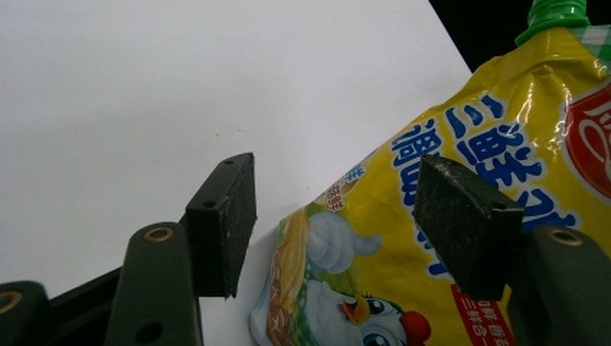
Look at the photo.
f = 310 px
Comparing the point at (234, 144) with the pouch at (402, 238), the nearer to the camera is the pouch at (402, 238).
The camera's distance to the point at (326, 97) comes out to 29 cm.
Of the point at (600, 176) and the point at (203, 175), the one with the larger depth is the point at (203, 175).
The estimated depth of the point at (157, 237) from the camera is 7 cm.
The distance from the camera to the point at (564, 176) is 10 cm.
From the viewpoint of this photo, the point at (404, 248) is 12 cm away.
